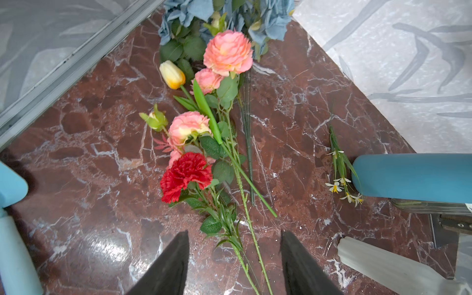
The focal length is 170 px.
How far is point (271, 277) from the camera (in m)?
0.33
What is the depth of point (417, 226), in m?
0.51
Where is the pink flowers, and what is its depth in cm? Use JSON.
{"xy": [228, 52], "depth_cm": 23.3}
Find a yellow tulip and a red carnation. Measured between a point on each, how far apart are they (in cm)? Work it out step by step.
Yellow tulip: pixel (172, 73), depth ≈ 27.7 cm
Red carnation: pixel (186, 175), depth ≈ 20.4 cm
Difference across the image ≈ 15.5 cm
Depth difference = 27.7 − 20.4 = 7.3 cm
Total distance = √(difference across the image² + depth difference²) = √(15.5² + 7.3²) = 17.1 cm
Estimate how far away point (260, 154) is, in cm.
35.4
